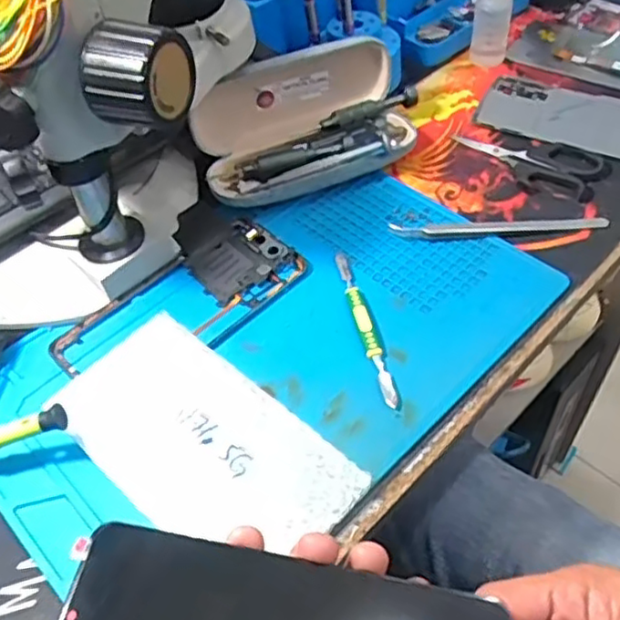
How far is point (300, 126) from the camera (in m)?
0.460
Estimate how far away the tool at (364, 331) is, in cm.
41.5
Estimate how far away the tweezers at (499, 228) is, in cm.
46.1
